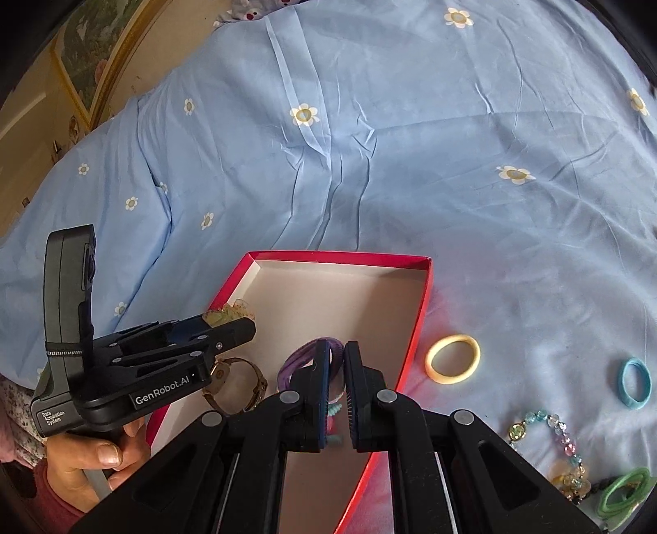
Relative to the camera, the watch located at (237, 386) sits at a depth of 0.206 m.
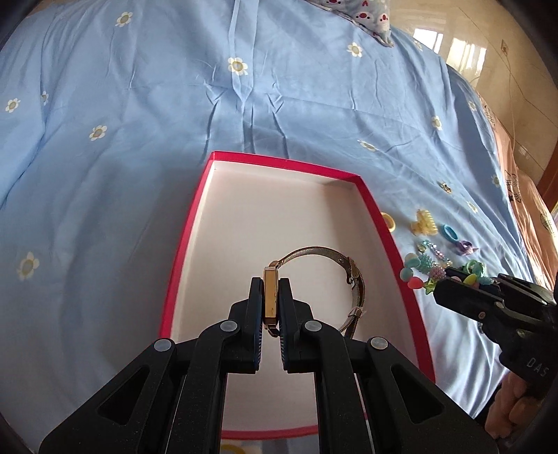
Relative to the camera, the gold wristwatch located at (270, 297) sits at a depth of 0.102 m.
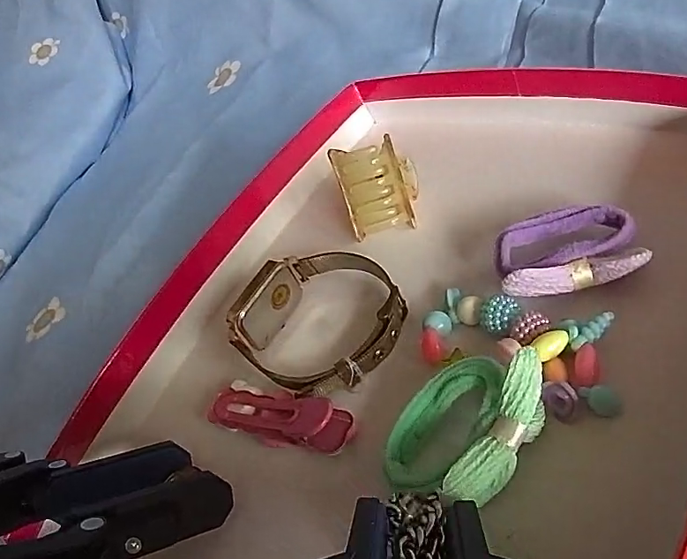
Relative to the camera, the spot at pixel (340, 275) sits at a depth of 0.221 m.
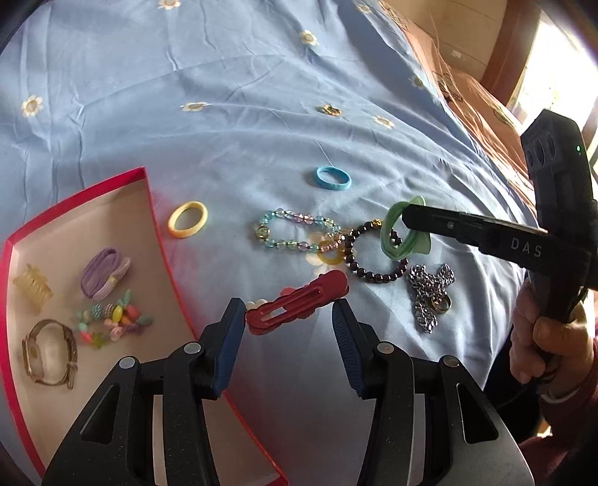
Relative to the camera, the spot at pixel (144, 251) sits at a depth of 0.165 m.
